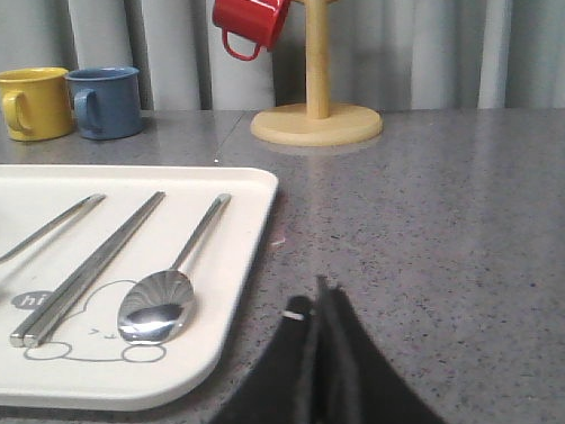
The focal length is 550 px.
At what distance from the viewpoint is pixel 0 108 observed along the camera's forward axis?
75.0 centimetres

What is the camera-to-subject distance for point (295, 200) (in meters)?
0.43

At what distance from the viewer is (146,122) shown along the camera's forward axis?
0.67 metres

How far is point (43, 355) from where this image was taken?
0.28m

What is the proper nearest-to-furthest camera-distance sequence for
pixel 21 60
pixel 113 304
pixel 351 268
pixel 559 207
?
pixel 113 304, pixel 351 268, pixel 559 207, pixel 21 60

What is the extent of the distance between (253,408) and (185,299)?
0.748 feet

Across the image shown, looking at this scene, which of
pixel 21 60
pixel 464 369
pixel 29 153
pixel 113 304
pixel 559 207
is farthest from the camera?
pixel 21 60

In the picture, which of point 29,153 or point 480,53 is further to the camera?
point 480,53

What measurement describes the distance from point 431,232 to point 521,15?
0.41 metres

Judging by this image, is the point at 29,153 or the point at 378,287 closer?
the point at 378,287

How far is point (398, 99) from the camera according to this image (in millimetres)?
700

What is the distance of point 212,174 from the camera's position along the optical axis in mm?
470

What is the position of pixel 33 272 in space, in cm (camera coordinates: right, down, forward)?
(-15.0, 3.6, 34.7)

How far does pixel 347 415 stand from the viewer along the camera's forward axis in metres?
0.07

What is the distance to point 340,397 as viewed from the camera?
7.7 cm

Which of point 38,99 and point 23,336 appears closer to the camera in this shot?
point 23,336

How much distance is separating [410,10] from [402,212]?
35.0 cm

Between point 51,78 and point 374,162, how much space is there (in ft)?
1.15

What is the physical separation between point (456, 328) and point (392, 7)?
1.616 ft

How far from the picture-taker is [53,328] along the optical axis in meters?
0.29

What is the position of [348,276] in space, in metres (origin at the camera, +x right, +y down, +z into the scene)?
(0.039, 0.038, 0.329)

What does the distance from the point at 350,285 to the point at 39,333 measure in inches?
6.40

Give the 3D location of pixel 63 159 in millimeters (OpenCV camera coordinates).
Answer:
(-212, -52, 551)
